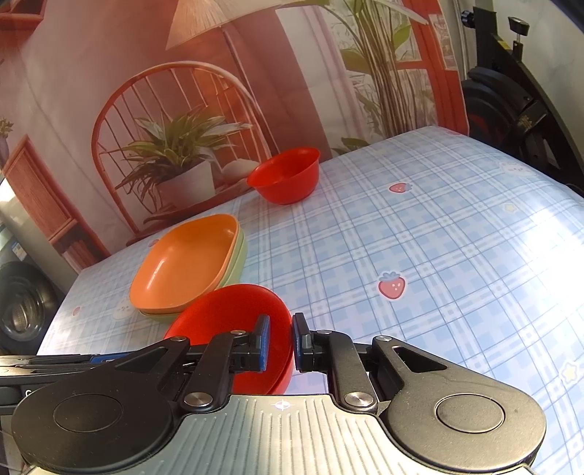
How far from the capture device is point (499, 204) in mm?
241

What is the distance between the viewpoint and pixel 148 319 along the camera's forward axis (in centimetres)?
34.4

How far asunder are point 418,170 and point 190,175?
48.7 centimetres

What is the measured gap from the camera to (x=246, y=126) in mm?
554

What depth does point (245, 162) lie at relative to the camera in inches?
23.98

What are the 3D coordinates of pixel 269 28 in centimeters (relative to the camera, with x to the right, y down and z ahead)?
(-2.0, -45.6, 41.2)

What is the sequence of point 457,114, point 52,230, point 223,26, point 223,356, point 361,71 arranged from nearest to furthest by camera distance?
point 223,356, point 223,26, point 361,71, point 457,114, point 52,230

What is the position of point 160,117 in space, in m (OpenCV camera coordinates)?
(-0.263, -0.301, 0.507)

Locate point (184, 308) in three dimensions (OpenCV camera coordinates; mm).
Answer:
(-95, 54, 258)

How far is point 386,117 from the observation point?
55.1 cm

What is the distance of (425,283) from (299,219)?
0.200 meters

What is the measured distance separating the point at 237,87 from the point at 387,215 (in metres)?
0.415

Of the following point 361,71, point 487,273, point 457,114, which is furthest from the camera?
point 457,114

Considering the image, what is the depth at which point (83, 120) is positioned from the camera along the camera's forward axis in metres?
0.467

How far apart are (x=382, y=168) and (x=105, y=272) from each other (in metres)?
0.606

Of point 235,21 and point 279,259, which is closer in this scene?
point 279,259

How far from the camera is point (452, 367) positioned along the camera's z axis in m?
0.062

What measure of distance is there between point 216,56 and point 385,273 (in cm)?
51.9

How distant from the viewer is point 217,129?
0.548m

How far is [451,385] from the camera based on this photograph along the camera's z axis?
0.054 m

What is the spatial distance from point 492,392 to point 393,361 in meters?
0.032

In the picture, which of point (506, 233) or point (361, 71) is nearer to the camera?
point (506, 233)

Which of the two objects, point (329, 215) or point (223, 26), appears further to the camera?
point (223, 26)
